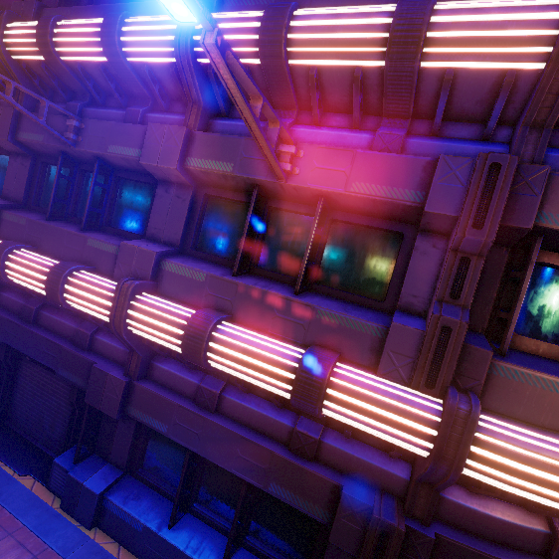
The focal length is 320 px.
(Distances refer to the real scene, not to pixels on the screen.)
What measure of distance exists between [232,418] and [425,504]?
10.2ft

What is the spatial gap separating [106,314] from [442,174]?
18.6ft

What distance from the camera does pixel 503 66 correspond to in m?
3.74

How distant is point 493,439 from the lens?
3.41 meters

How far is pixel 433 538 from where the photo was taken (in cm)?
390

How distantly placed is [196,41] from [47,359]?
682cm

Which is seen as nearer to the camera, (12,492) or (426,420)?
(426,420)

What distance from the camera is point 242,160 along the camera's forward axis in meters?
5.33

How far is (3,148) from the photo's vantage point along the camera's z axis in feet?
28.2

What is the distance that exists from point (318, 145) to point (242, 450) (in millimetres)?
4918

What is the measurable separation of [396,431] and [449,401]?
2.32 feet

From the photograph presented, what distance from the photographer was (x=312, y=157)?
4887 millimetres

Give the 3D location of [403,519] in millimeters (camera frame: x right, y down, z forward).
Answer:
(1614, 3127, 4079)

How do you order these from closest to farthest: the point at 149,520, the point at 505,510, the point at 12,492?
the point at 505,510 → the point at 149,520 → the point at 12,492

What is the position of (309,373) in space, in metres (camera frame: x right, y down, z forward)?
(0.39, 1.22, 4.09)

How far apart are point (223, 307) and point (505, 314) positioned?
4.07 meters

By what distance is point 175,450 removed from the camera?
6373 millimetres

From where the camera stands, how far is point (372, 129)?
5029 millimetres

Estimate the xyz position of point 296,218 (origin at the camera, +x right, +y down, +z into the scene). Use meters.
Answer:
(0.31, -1.09, 5.69)

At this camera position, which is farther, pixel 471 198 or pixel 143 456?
pixel 143 456

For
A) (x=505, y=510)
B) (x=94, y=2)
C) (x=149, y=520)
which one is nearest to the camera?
(x=505, y=510)

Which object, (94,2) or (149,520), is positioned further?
(94,2)

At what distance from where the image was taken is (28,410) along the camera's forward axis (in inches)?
308
